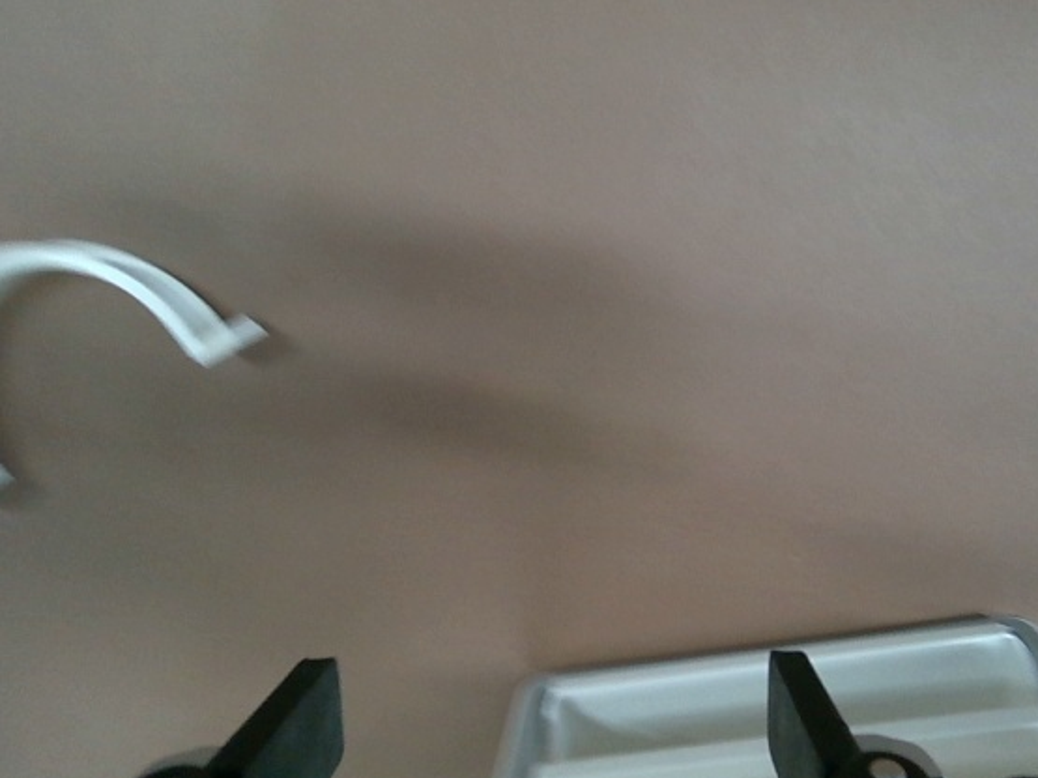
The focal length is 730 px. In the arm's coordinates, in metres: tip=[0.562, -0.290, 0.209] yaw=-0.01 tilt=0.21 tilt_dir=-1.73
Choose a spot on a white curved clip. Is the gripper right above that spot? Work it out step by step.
White curved clip: pixel (210, 339)
Going straight down, the gripper lands at: (596, 392)
Error right in the image ≈ -0.188 m
Error up in the image ≈ 0.034 m
Image right, in the arm's axes = (cos(yaw), sin(yaw)) = (cos(-0.01), sin(-0.01)) = (1.000, -0.010)
Image up, in the arm's axes = (-sin(yaw), cos(yaw)) = (0.010, 1.000)
Move = error right · image right + error up · image up = -0.188 · (1.000, -0.010) + 0.034 · (0.010, 1.000) = (-0.188, 0.036) m
Target = tip + move = (0.562, -0.290) + (-0.188, 0.036) = (0.374, -0.254) m
Length of the move = √((-0.188)² + 0.036²) = 0.191 m
Lined up (within 0.02 m)? 0.191 ≥ 0.02, so no
